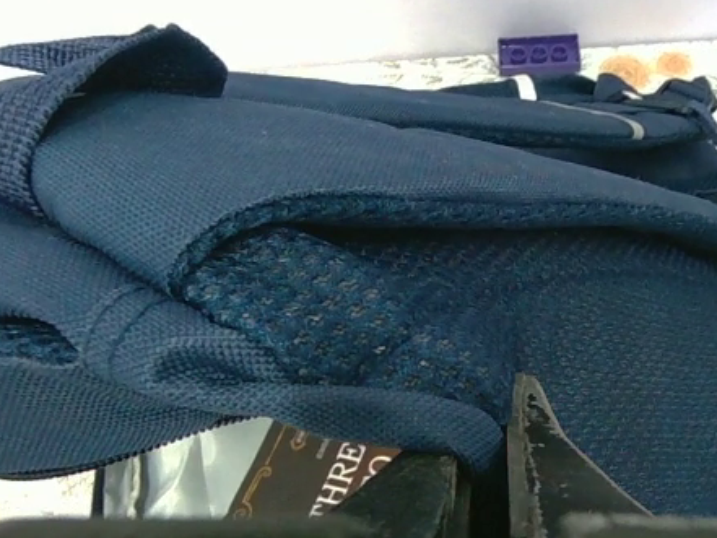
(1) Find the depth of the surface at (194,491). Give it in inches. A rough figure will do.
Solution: The camera is 15 inches from the surface at (194,491).
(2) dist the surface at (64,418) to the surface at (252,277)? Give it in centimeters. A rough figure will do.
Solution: 4 centimeters
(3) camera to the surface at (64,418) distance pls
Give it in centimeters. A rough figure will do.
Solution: About 12 centimeters from the camera.
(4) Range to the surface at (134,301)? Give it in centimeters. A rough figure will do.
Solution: Estimated at 11 centimeters.
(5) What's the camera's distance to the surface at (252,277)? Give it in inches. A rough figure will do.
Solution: Looks like 4 inches.
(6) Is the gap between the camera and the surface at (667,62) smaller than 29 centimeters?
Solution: no
